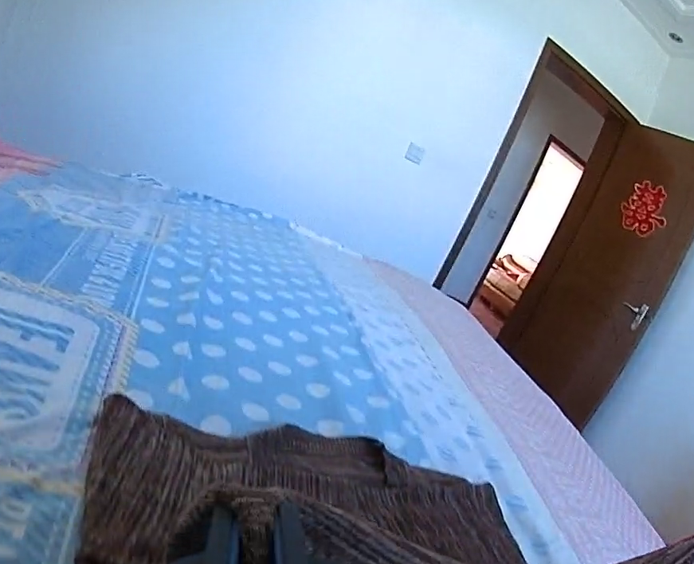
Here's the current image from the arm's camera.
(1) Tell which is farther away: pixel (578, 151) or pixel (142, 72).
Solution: Pixel (578, 151)
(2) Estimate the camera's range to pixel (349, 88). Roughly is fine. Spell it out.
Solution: Two hundred twenty-six centimetres
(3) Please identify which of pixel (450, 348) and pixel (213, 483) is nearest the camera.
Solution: Pixel (213, 483)
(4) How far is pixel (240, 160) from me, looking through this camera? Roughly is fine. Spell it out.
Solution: Two hundred twenty-three centimetres
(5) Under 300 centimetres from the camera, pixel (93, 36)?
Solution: Yes
